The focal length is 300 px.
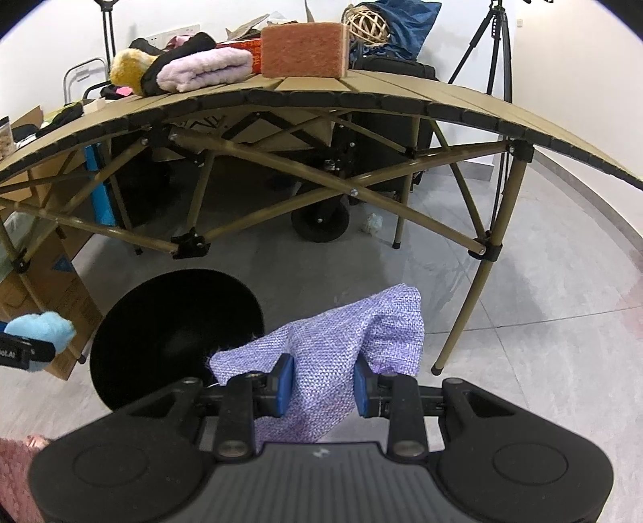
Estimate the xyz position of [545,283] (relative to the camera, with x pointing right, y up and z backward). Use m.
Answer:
(0.735, 0.024, -0.788)

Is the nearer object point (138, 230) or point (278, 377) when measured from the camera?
point (278, 377)

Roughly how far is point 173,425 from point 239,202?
111.3cm

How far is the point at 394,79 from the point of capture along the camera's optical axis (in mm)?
355

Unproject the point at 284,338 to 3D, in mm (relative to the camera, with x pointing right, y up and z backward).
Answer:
(-21, -27, -165)

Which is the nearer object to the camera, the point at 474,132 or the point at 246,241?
the point at 246,241

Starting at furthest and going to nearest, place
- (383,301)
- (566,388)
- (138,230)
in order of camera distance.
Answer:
(138,230), (566,388), (383,301)

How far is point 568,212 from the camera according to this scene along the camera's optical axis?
1.235 m

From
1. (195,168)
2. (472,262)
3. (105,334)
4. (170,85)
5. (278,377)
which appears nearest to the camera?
(278,377)

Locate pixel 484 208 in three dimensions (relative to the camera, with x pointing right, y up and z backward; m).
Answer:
(0.696, 0.351, -1.118)

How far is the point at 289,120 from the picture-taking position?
67.9cm

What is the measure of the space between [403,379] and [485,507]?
0.195 ft

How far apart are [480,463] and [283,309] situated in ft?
2.169

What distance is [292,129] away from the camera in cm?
61.7

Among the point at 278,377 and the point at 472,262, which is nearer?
the point at 278,377

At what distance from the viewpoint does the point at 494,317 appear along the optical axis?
68.2 centimetres

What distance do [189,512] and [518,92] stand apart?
278.2 cm

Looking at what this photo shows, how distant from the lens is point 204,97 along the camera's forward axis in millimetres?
159

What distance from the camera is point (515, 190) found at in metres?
0.296

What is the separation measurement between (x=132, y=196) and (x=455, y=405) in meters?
0.977

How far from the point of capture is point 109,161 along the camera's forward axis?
608 mm

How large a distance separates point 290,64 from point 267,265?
0.582 meters

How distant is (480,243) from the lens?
1.167 feet
